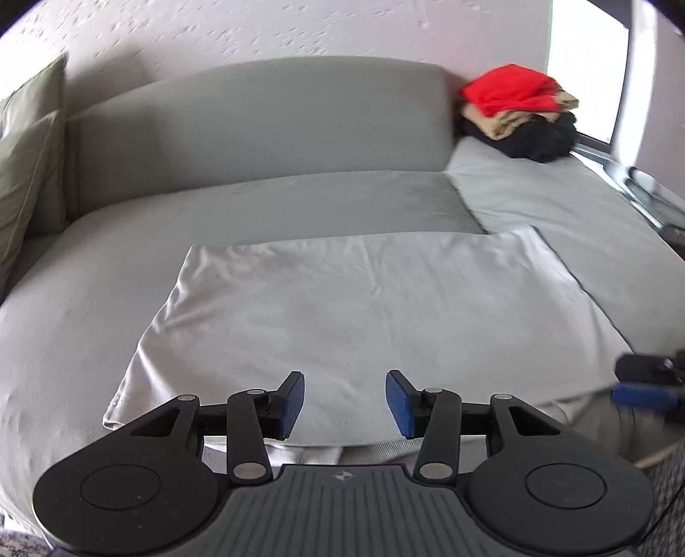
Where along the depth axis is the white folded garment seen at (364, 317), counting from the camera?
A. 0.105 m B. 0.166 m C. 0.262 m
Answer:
C
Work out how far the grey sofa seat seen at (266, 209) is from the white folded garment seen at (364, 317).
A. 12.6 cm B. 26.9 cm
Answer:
B
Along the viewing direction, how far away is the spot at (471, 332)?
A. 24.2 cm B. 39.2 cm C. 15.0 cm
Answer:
A
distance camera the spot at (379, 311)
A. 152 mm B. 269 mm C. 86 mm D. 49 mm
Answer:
B
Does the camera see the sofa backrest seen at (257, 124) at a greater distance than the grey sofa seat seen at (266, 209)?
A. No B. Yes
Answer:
B
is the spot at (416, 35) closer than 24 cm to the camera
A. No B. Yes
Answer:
A
